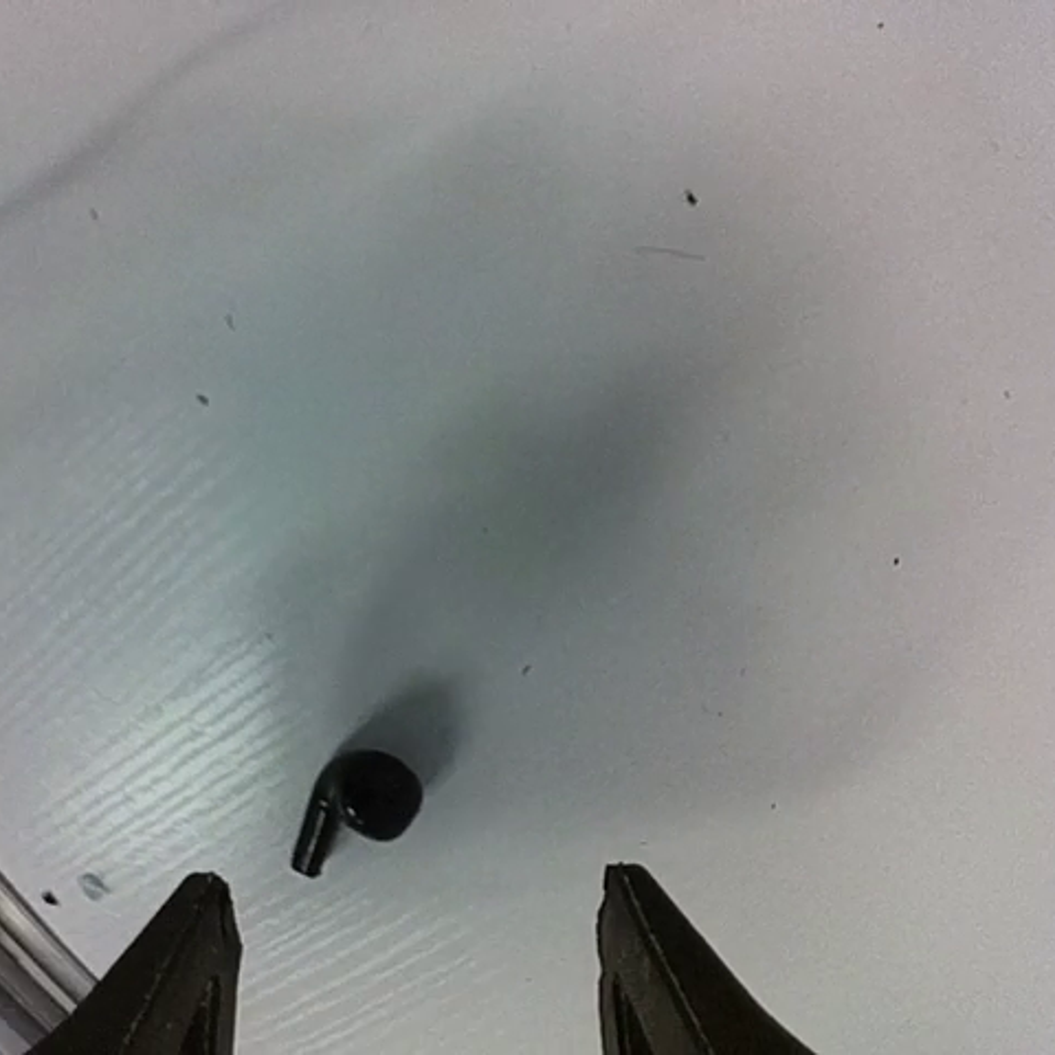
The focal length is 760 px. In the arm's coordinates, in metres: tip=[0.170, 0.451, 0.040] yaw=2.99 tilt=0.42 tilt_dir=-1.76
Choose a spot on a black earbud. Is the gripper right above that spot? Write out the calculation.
Black earbud: at (365, 792)
Going straight down, the gripper lands at: (414, 811)
Gap right in the picture ≈ -0.009 m
Gap up in the picture ≈ 0.004 m
Picture right, in the arm's axes = (cos(yaw), sin(yaw)) = (cos(2.99), sin(2.99)) = (-0.989, 0.151)
Picture up, in the arm's axes = (-sin(yaw), cos(yaw)) = (-0.151, -0.989)
Move = gap right × picture right + gap up × picture up = -0.009 × (-0.989, 0.151) + 0.004 × (-0.151, -0.989) = (0.008, -0.005) m
Target = tip + move = (0.170, 0.451) + (0.008, -0.005) = (0.178, 0.446) m
Distance to move = √(0.008² + (-0.005)²) = 0.009 m
Lined up (within 0.02 m)? 0.009 < 0.02, so yes
